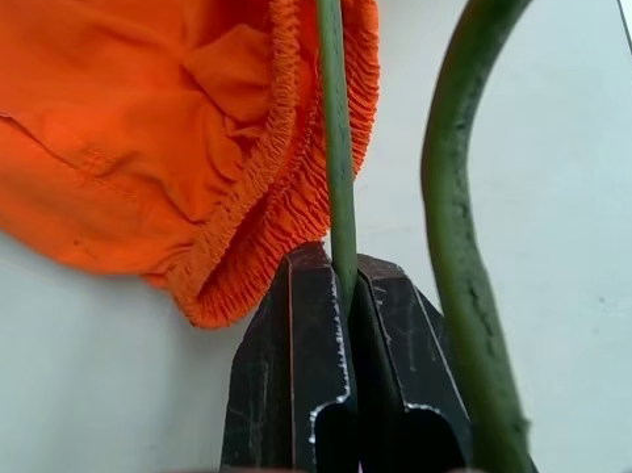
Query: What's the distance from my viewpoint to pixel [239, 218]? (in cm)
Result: 12 cm
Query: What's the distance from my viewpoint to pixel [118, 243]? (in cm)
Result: 13 cm
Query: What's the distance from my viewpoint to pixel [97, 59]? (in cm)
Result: 14 cm
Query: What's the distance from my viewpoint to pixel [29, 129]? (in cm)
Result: 14 cm
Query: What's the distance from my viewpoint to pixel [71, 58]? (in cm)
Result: 14 cm
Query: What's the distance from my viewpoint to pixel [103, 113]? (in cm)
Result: 13 cm
